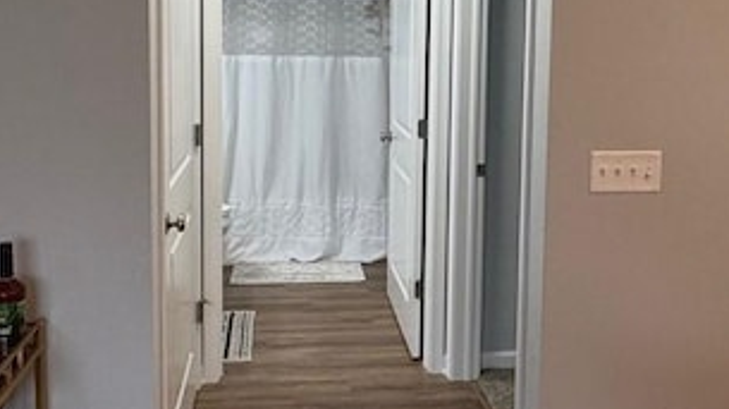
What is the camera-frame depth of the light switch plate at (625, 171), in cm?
218.9
